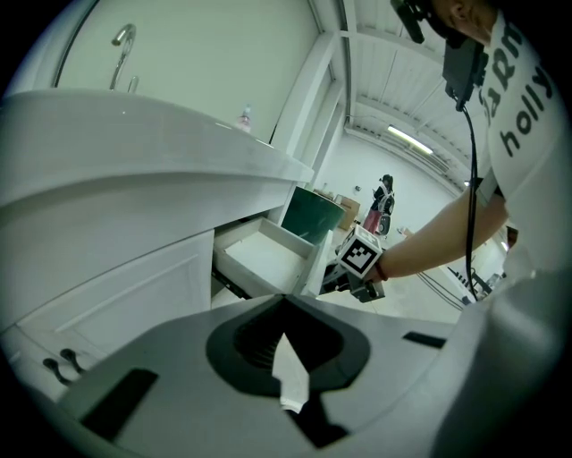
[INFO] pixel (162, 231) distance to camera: 4.7 inches.
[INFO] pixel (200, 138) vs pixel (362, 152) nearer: Pixel (200, 138).
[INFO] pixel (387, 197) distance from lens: 83.6 inches.
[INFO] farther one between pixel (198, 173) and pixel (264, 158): Pixel (264, 158).
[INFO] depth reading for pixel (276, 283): 13.0 inches.
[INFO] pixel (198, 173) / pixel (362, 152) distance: 160.4 inches.
